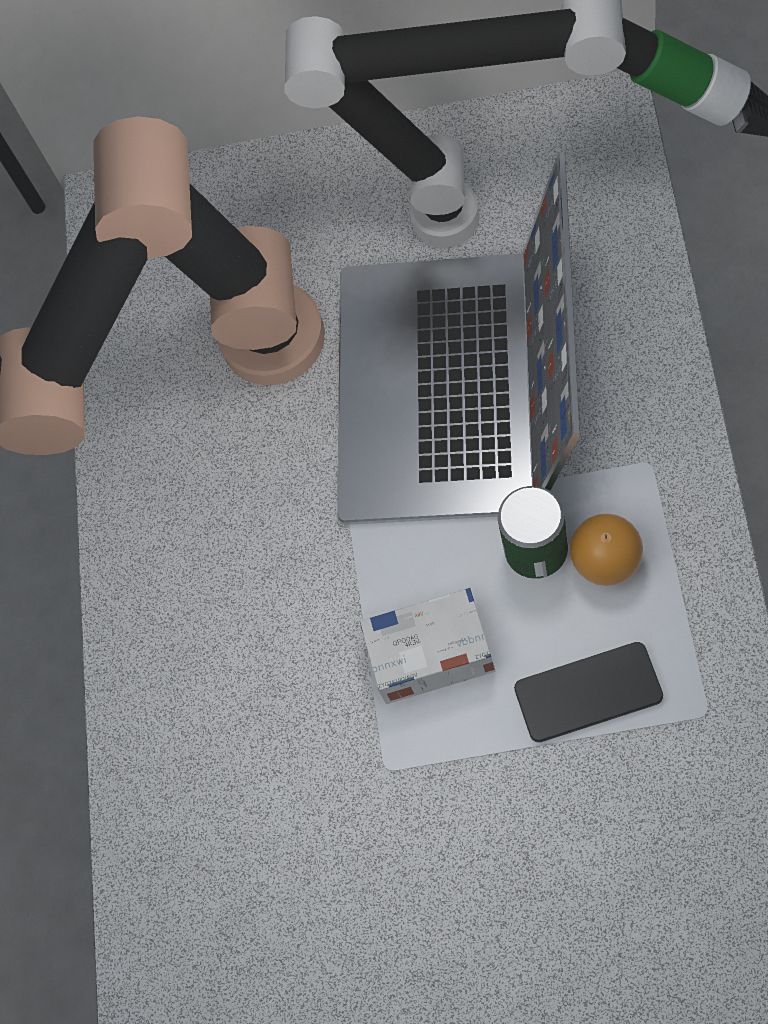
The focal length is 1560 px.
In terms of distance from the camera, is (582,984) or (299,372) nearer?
(582,984)

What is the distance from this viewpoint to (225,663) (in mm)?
1834

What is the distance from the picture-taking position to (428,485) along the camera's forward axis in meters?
1.866

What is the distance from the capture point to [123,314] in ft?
6.679

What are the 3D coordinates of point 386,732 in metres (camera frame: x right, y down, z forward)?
(0.003, 0.250, 1.772)

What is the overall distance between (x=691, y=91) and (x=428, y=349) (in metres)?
0.435

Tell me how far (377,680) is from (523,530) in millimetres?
232

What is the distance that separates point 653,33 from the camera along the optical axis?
5.719 ft

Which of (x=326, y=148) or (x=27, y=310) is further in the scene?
(x=27, y=310)

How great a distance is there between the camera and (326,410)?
1.940 m

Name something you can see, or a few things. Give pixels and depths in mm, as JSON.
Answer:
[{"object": "box", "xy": [427, 646], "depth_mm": 1739}, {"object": "phone", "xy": [588, 692], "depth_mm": 1747}]

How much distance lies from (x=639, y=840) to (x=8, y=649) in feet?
4.423

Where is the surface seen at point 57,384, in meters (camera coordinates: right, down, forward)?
(-0.360, -0.141, 1.722)

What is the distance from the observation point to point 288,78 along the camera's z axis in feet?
5.564

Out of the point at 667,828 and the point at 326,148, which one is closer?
the point at 667,828

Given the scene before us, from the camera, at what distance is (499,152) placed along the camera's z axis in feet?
6.710

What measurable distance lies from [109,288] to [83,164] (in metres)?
0.511

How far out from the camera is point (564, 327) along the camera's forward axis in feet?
5.565
